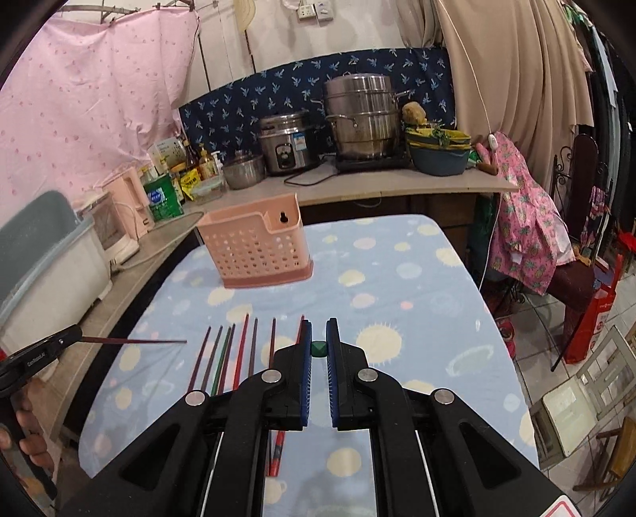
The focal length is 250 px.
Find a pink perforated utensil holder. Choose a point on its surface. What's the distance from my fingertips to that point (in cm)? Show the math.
Where the fingertips would meet: pixel (321, 335), depth ≈ 12.9 cm
Pink perforated utensil holder: pixel (254, 243), depth ≈ 40.9 cm
Forward = object depth - fingertip depth = 40.9 - 12.9 = 28.0 cm
Right of the fingertips ≈ -11.1 cm
Down from the fingertips ≈ -7.7 cm
Straight-line distance = √(forward² + right² + down²) = √(28.0² + (-11.1)² + (-7.7)²) = 31.1 cm
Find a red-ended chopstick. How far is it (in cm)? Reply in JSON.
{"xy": [241, 345], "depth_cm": 34.6}
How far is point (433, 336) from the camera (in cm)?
29.6
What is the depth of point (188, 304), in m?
0.46
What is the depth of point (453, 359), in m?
0.26
